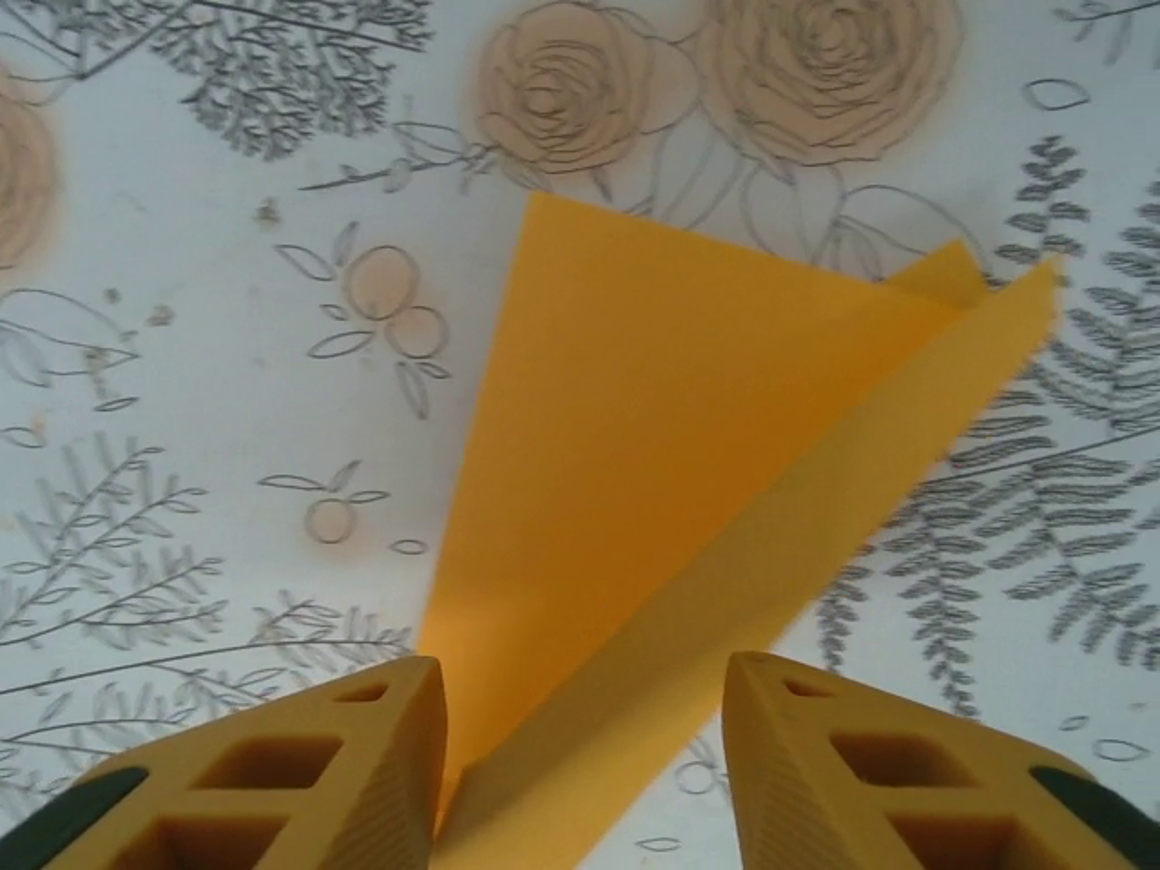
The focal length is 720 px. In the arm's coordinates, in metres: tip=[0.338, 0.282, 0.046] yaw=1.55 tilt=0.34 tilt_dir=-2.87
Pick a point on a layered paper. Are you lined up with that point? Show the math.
Layered paper: pixel (707, 412)
Going straight down, the gripper lands at: (602, 611)
Offset right in the picture ~ 0.017 m
Offset up in the picture ~ 0.033 m
Picture right, in the arm's axes = (cos(yaw), sin(yaw)) = (cos(1.55), sin(1.55)) = (0.021, 1.000)
Picture up, in the arm's axes = (-sin(yaw), cos(yaw)) = (-1.000, 0.021)
Move = offset right * picture right + offset up * picture up = 0.017 * (0.021, 1.000) + 0.033 * (-1.000, 0.021) = (-0.033, 0.018) m
Goal = tip + move = (0.338, 0.282) + (-0.033, 0.018) = (0.305, 0.300) m
Distance to move = sqrt((-0.033)**2 + 0.018**2) = 0.038 m
Lined up (within 0.02 m)? 0.038 >= 0.02, so no
